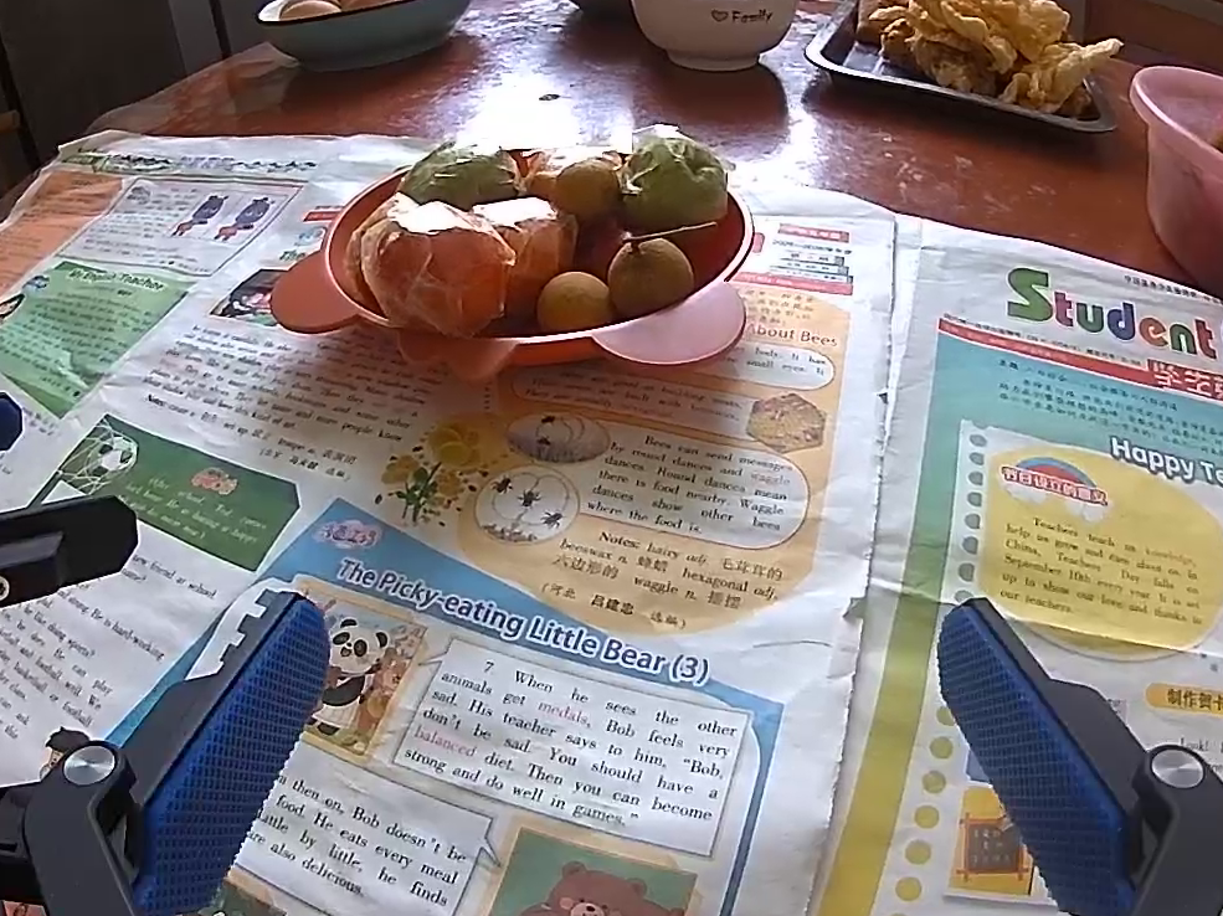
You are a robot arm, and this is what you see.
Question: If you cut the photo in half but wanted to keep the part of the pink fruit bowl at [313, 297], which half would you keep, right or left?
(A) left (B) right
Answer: (A)

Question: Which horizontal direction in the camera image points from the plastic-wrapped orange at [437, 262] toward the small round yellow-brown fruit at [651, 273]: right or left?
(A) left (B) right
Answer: (B)

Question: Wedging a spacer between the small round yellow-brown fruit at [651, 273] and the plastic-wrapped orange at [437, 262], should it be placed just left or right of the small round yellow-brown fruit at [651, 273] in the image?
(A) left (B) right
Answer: (A)

